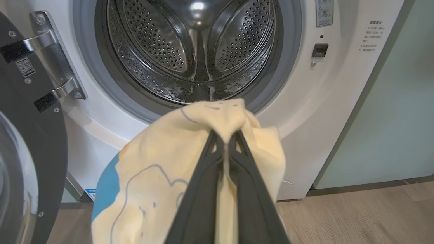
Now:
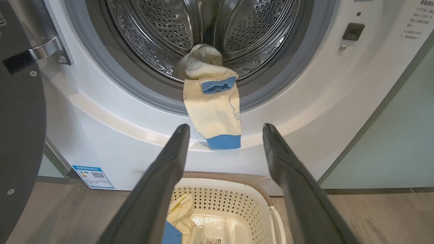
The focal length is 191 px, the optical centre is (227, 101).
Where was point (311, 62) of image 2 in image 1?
[289, 77]
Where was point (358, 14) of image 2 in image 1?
[321, 36]
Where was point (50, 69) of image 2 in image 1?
[67, 104]
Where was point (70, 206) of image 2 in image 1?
[83, 230]
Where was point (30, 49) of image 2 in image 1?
[53, 90]
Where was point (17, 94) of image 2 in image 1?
[44, 128]
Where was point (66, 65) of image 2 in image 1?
[81, 100]
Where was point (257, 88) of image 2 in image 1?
[247, 103]
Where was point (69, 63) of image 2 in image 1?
[84, 98]
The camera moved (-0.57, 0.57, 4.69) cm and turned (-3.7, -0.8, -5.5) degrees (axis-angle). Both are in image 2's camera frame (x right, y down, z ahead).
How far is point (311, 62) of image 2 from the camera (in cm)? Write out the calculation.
Same point in image 1: (289, 77)
Lens distortion: small
Without the rotation = (289, 77) rotated by (3.7, 0.8, 5.5) degrees = (295, 71)
Parallax in x = 295 - 311 = -16 px
Pixels from centre = 295 - 227 = 68 px
Depth = (focal length * move right - pixels from centre * move ahead) / parallax = (191 * (-0.57) - 68 * 4.69) / (-16) = (-108.87 - 318.92) / (-16) = -427.79 / (-16) = 26.7 cm
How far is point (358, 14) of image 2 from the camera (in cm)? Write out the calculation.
Same point in image 1: (321, 36)
Lens distortion: too large to triangulate
Depth: about 22.3 cm
